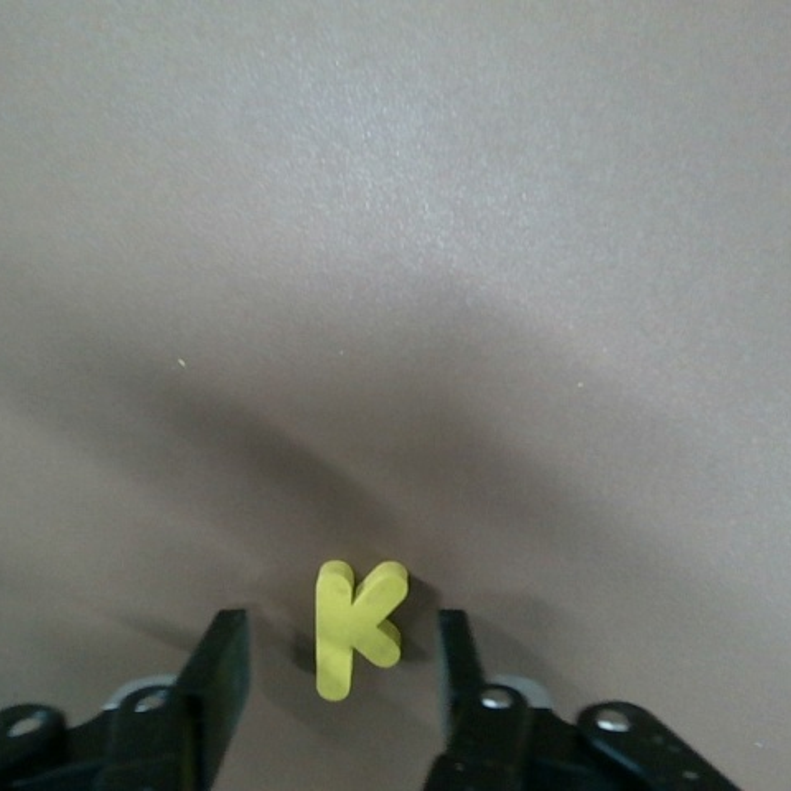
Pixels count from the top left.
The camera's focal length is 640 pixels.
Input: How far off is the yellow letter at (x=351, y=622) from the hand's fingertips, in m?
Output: 0.014 metres
